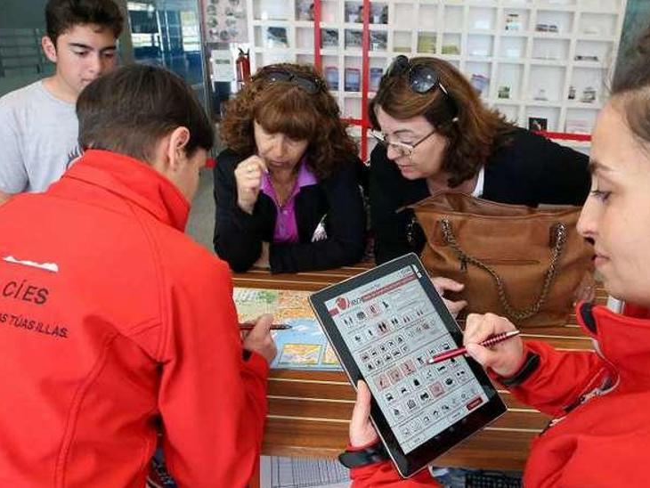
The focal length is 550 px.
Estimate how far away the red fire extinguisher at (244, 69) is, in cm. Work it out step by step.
Edges: (240, 48), (243, 85)
True size ~ 27.3 cm
Apparent size = sqrt((243 - 240)**2 + (85 - 48)**2) = 37 px
Distance from the camera = focal length * true size / apparent size = 550 * 27.3 / 37 = 405.8 cm
